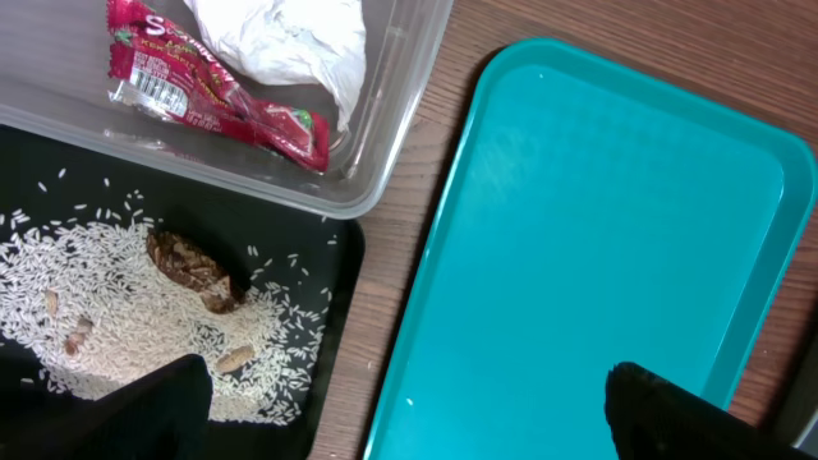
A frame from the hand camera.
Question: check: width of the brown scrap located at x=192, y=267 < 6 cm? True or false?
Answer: True.

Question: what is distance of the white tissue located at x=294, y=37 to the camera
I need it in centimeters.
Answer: 24.1 cm, roughly.

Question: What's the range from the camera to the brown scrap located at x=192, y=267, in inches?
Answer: It's 10.3 in away.

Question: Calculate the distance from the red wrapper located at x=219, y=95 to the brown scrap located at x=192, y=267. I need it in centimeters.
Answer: That's roughly 10.8 cm.

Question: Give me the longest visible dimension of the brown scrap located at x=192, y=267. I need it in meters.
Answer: Probably 0.072 m.

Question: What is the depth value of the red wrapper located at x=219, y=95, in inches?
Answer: Approximately 9.1 in.

